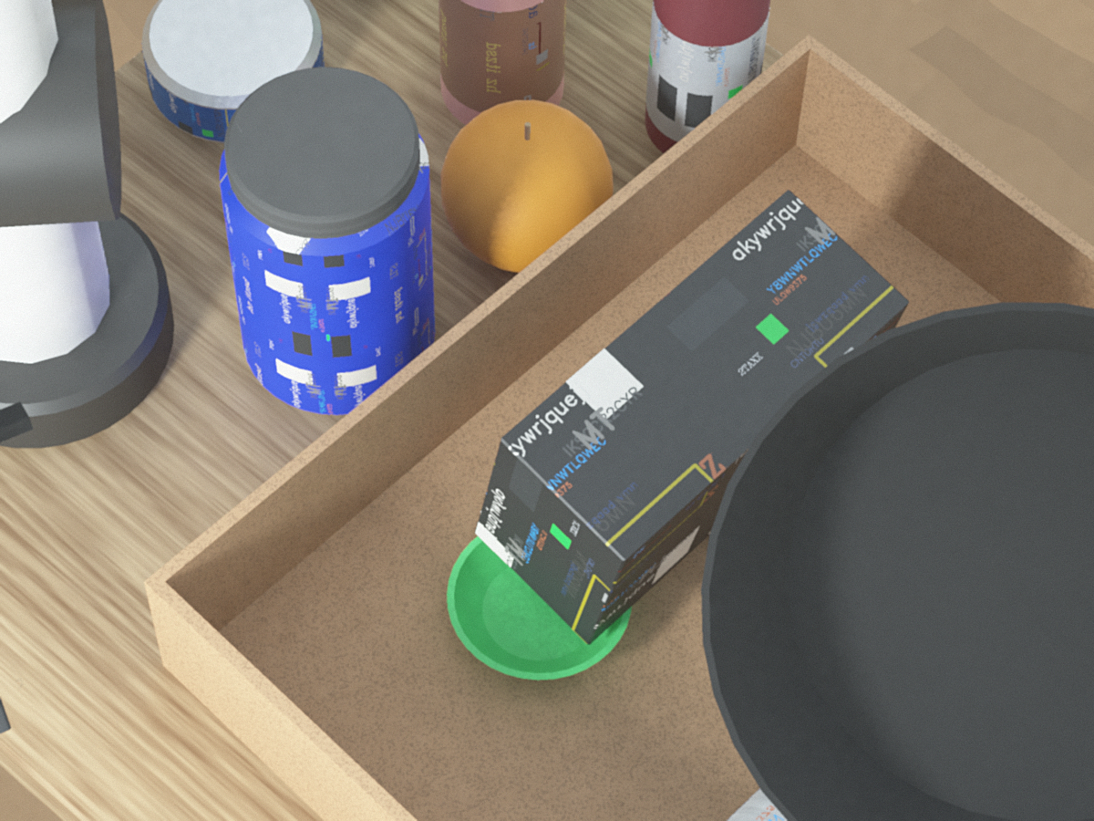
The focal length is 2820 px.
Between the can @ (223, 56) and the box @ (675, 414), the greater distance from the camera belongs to the can.
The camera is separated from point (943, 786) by one hundred eight centimetres.
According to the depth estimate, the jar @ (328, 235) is one hundred fourteen centimetres from the camera.
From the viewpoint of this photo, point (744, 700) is one hundred five centimetres away.
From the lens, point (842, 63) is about one hundred twenty-eight centimetres away.
